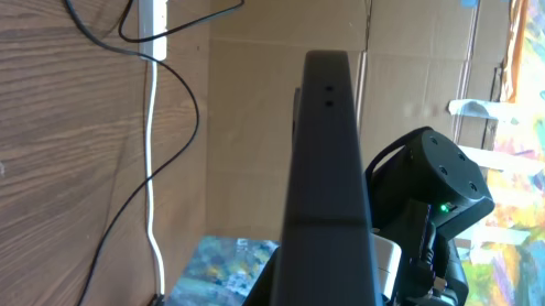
[request] Of the two, point column 423, row 222 and point column 514, row 77, which one is farther back? Tell me briefly.
[reply] Point column 514, row 77, I'd say.
[request] Of the two, point column 363, row 148 and point column 404, row 140, which one is farther back? Tell me briefly.
[reply] Point column 363, row 148, I'd say.
[request] Does the gap between the lens and point column 284, row 65 exceed 40 cm? Reply YES or NO.
[reply] YES
